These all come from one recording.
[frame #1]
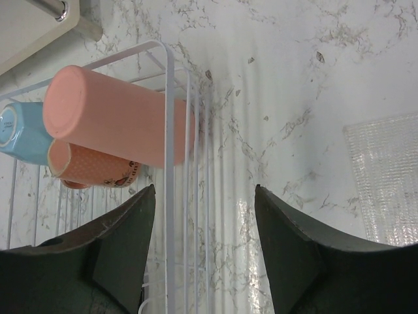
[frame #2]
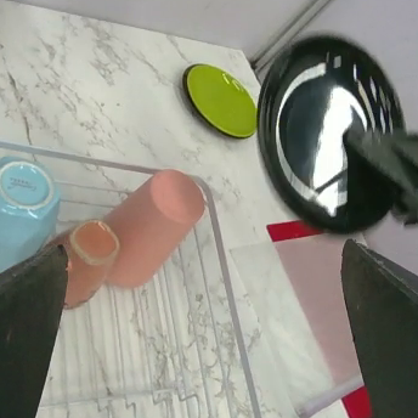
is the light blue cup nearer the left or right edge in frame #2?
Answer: left
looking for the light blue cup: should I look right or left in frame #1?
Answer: left
